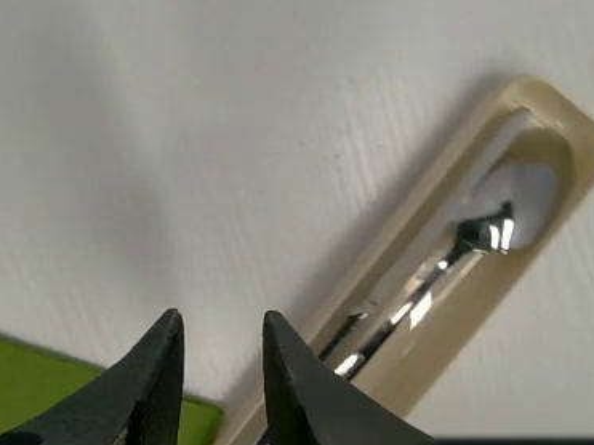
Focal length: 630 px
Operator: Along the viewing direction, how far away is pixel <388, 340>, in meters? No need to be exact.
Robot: approx. 0.24 meters
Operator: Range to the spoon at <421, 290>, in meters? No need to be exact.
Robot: approx. 0.25 meters
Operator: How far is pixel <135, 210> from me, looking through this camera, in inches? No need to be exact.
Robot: approx. 9 inches
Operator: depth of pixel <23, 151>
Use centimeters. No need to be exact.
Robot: approx. 22 centimeters
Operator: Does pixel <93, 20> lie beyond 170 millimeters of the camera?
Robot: yes
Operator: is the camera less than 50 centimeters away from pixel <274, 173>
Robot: yes
